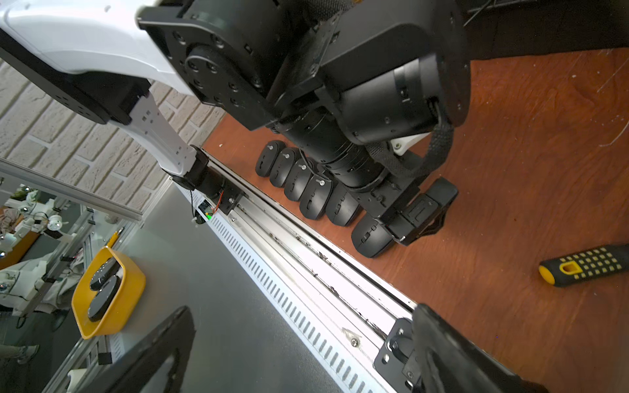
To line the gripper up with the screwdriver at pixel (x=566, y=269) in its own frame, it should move 26.4 cm right and 7.6 cm down.
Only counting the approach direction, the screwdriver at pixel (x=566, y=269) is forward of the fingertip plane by 10.8 cm.
